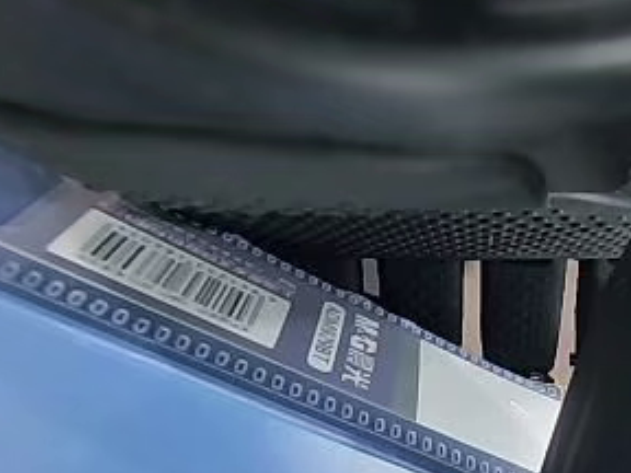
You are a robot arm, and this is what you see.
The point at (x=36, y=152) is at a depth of 0.066 metres.
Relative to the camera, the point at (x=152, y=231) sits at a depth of 0.101 metres.
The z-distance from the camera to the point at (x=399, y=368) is 0.103 metres.
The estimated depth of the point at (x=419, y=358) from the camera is 0.107 metres.
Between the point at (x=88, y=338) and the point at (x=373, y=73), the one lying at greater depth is the point at (x=88, y=338).
